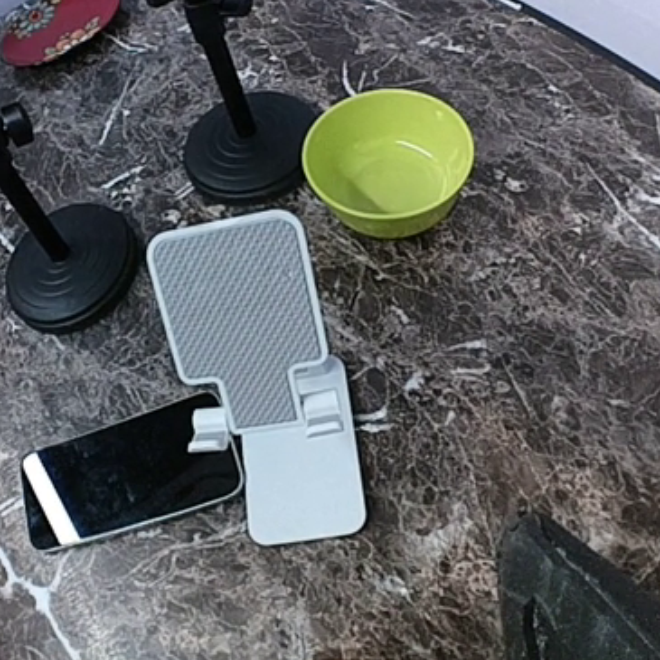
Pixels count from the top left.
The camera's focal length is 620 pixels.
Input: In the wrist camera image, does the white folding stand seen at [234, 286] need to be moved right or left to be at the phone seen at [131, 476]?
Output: left
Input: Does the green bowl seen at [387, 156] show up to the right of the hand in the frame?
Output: yes
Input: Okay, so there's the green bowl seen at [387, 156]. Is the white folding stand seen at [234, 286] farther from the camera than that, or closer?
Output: closer
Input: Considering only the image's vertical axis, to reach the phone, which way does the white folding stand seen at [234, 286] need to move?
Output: down
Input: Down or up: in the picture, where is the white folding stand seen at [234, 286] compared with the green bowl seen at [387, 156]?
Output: down
